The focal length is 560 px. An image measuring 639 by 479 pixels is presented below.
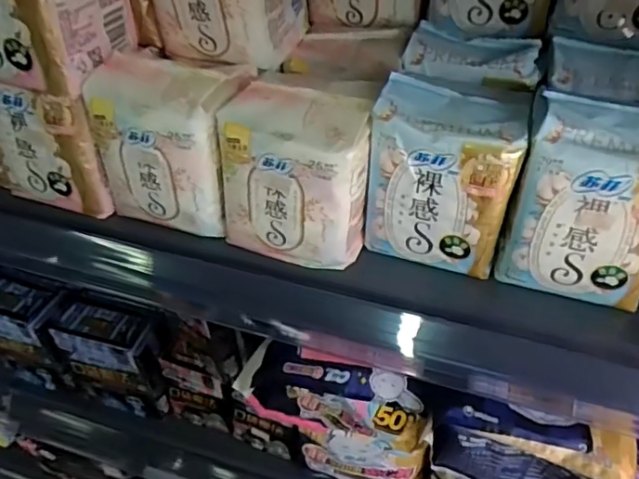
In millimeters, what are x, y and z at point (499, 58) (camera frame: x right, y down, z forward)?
(130, -131, 394)

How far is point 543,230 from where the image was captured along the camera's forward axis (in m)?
0.348

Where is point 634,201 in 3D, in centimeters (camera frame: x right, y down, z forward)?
(18.3, -2.2, 31.7)

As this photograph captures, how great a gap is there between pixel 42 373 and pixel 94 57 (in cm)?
44.4

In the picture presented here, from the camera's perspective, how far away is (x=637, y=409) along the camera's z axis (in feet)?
1.937

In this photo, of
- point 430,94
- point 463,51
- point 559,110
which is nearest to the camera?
point 559,110

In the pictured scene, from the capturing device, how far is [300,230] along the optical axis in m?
0.388

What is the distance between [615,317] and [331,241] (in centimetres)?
20.5

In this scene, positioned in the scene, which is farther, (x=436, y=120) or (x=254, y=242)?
(x=254, y=242)

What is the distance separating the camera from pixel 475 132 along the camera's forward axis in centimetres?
33.5

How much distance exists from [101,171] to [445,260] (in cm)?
26.8

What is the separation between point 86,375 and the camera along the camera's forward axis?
2.090 feet

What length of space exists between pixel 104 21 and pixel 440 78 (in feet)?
0.805

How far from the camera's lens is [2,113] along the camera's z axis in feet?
1.383

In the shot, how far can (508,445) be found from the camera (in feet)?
1.294

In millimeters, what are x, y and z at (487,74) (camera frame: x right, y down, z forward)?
(121, -119, 395)

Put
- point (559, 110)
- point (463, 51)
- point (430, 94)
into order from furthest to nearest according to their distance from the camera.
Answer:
1. point (463, 51)
2. point (430, 94)
3. point (559, 110)

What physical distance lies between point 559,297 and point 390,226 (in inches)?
5.10

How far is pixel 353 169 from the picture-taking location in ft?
1.158

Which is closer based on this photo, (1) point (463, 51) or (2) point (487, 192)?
(2) point (487, 192)

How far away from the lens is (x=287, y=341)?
47.8 cm

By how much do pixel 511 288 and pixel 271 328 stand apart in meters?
0.198

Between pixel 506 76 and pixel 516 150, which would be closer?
pixel 516 150
